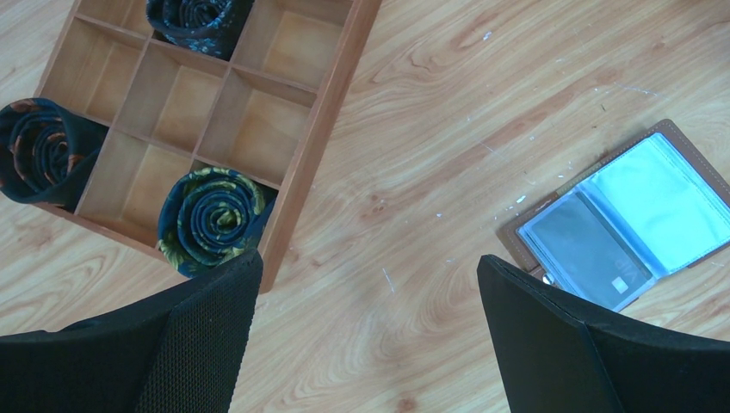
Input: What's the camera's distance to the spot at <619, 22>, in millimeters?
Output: 321
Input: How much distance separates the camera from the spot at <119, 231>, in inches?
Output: 12.6
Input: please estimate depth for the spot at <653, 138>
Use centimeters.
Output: 28.4
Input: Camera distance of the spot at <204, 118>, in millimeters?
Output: 360
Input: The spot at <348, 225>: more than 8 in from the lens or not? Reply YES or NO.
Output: YES
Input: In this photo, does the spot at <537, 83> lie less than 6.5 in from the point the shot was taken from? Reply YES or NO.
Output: NO
